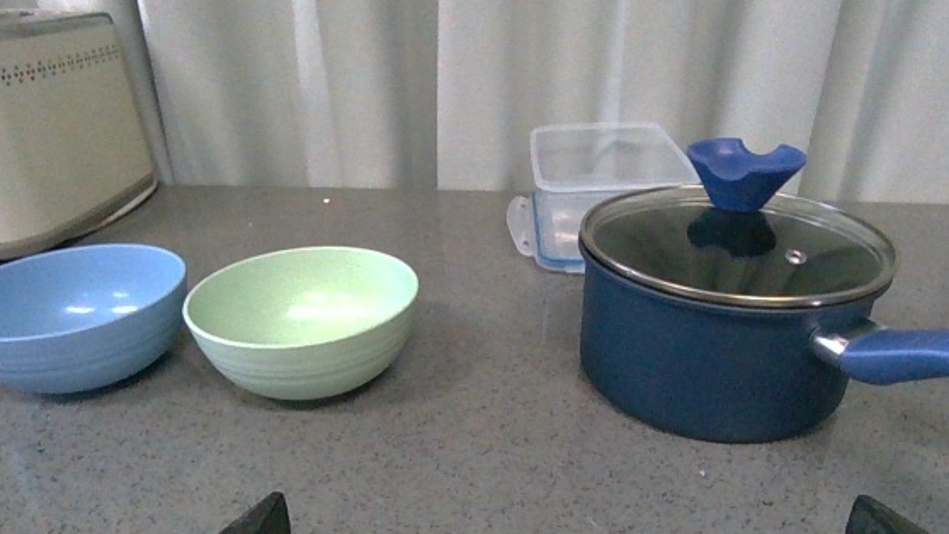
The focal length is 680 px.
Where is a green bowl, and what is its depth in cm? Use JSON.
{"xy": [303, 322], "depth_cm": 44.3}
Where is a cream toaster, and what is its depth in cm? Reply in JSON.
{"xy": [53, 164], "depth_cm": 57.1}
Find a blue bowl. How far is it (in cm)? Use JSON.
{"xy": [53, 344], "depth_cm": 35.2}
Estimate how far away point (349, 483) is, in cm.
32.8
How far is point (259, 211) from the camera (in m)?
0.686
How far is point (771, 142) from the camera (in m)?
0.683
